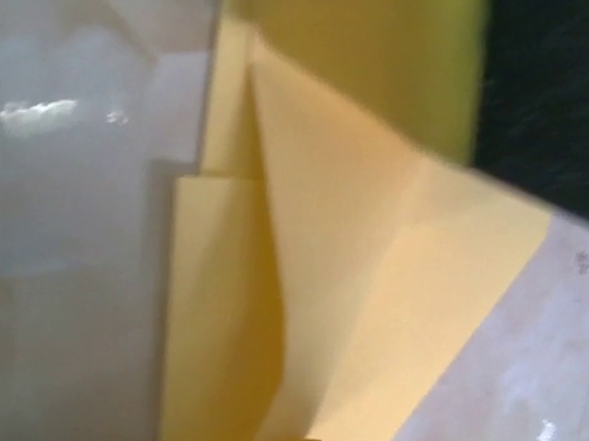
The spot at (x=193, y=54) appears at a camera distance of 79 mm.
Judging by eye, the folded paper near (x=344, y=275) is 101 mm from the camera.
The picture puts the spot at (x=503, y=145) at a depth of 43 mm.
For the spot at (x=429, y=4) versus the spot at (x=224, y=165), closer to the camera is the spot at (x=429, y=4).
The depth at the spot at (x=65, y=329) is 74 mm.
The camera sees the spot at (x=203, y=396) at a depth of 88 mm.
